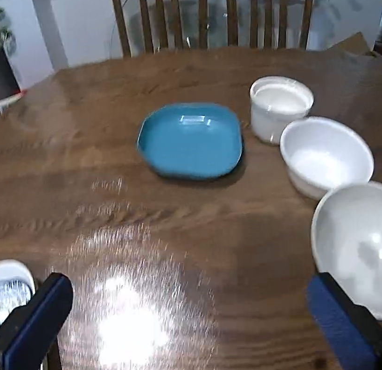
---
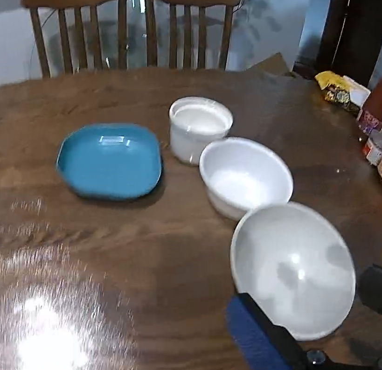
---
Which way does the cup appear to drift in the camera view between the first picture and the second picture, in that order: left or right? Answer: left
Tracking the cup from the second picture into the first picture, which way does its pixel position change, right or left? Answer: right
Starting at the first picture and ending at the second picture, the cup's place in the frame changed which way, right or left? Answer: left
